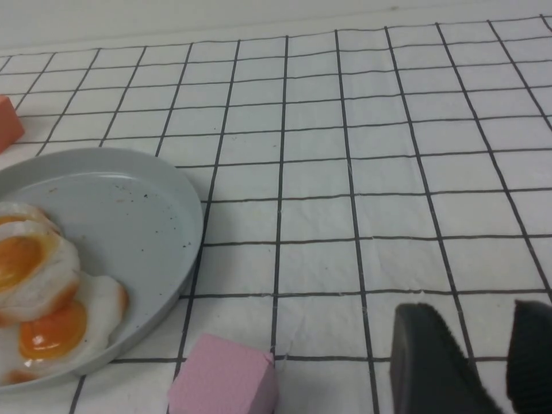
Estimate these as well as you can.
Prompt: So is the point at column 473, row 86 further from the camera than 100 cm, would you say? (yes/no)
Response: no

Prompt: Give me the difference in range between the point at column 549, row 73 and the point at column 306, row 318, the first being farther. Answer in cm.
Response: around 15.3 cm

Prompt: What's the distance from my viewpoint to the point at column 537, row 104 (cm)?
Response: around 39.9 cm

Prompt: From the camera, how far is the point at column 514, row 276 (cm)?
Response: around 28.8 cm

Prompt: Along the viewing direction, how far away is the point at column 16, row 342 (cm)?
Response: around 27.3 cm

